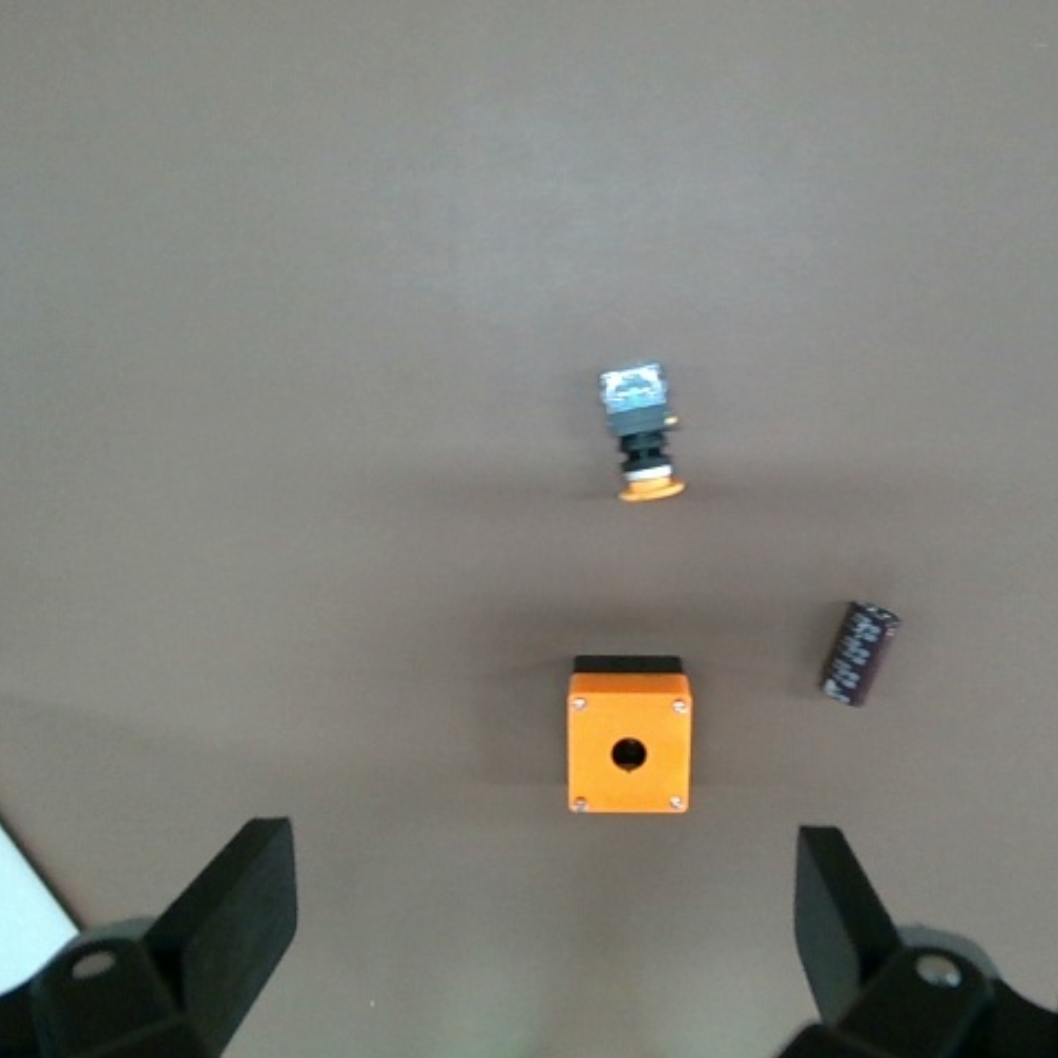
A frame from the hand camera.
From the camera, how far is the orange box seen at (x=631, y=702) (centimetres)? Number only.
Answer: 50.6
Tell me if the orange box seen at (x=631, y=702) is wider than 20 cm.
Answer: No.
